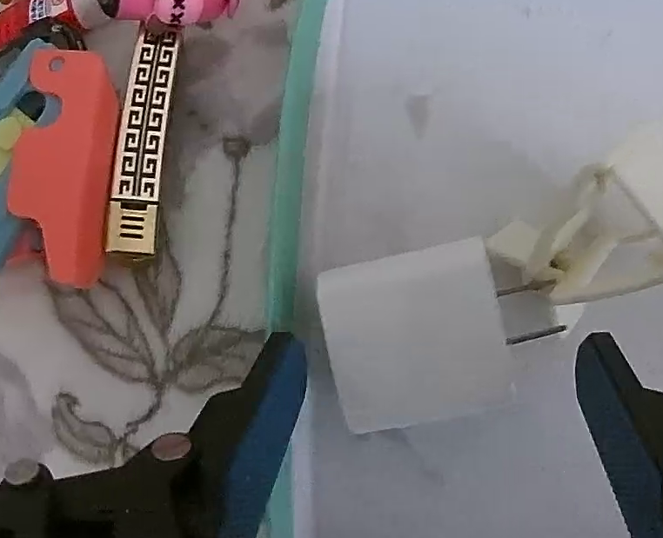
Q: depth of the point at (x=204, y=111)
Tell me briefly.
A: The depth at the point at (x=204, y=111) is 17.2 cm.
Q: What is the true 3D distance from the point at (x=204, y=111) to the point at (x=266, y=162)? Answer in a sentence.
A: A straight line from the point at (x=204, y=111) to the point at (x=266, y=162) would be 3.0 cm long.
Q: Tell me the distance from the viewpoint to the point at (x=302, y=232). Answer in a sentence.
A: The point at (x=302, y=232) lies at roughly 15.5 cm from the camera.
